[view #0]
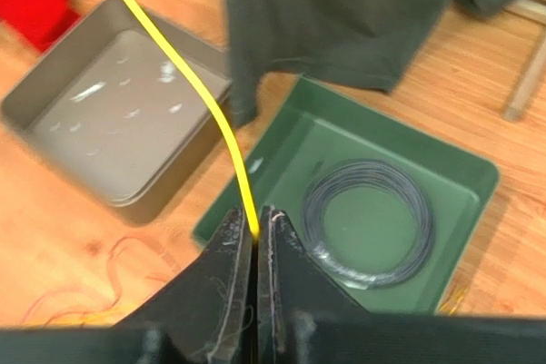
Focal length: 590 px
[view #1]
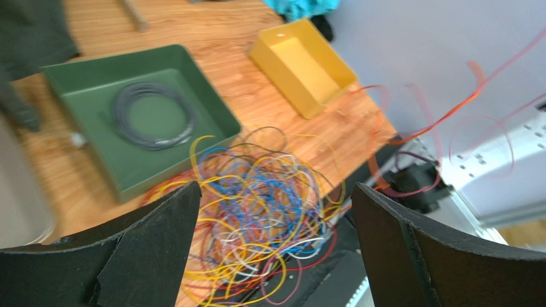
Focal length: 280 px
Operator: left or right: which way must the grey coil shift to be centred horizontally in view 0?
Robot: Left.
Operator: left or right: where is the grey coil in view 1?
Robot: Left.
